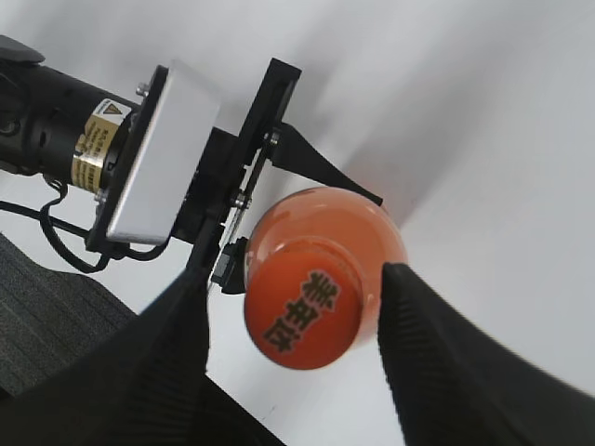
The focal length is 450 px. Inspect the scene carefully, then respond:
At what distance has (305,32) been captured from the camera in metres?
0.344

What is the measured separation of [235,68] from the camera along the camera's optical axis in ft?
1.169

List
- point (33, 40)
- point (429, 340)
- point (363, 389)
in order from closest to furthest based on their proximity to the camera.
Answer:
point (429, 340), point (363, 389), point (33, 40)

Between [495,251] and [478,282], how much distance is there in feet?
0.084

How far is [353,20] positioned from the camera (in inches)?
13.25

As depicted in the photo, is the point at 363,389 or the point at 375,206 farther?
the point at 363,389

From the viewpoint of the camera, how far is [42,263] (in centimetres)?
39.0

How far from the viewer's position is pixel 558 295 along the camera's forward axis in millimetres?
315

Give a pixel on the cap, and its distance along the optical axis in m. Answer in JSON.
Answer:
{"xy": [302, 311], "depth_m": 0.107}

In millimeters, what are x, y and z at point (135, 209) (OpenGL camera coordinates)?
(-63, -1, -174)

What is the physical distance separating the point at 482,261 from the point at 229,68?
0.238m

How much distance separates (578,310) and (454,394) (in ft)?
0.968

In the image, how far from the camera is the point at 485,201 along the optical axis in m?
0.322

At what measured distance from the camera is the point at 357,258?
0.131 meters

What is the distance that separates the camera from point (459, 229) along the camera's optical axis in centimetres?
32.7

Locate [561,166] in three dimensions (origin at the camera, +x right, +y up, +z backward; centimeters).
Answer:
(17.8, 2.7, -31.1)

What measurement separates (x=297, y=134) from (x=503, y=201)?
164 millimetres
